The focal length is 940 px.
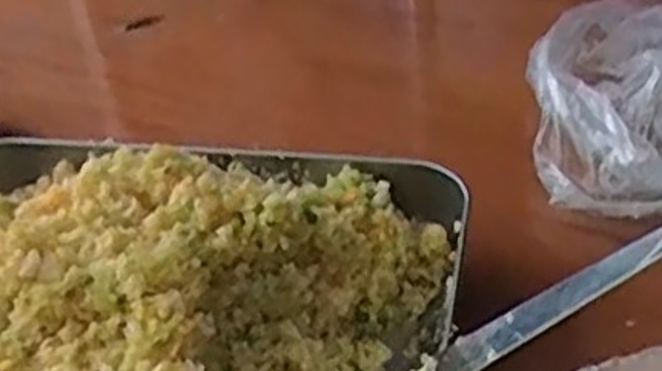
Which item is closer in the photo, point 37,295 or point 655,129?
point 37,295

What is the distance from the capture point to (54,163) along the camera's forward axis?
46.8 cm

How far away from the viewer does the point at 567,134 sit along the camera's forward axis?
18.39 inches

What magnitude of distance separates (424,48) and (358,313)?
604 millimetres

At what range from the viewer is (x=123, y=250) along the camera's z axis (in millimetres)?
359

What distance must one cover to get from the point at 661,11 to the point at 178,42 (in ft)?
1.05

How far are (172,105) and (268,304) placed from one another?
0.27m

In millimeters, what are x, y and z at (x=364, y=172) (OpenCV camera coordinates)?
(16, -6, 435)

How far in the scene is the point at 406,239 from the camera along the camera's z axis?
0.42 m

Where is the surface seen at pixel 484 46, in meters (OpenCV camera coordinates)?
(0.152, -0.138, 0.929)

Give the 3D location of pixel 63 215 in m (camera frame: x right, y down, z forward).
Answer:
(-0.107, 0.012, 0.385)

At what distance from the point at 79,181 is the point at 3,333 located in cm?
7.4

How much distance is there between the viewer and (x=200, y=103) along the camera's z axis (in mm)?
618

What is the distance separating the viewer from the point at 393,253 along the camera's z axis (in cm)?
41.5

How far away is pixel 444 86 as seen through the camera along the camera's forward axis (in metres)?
0.96

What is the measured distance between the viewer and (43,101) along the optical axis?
0.61 metres

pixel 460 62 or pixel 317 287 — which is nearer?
pixel 317 287

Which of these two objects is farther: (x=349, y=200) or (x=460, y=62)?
(x=460, y=62)

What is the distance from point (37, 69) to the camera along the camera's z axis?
0.63m

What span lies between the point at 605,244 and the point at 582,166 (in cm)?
4.3

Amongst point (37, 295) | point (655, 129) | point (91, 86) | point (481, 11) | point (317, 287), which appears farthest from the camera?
point (481, 11)

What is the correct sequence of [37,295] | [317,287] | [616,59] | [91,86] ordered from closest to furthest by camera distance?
[37,295], [317,287], [616,59], [91,86]

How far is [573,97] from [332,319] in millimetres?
177
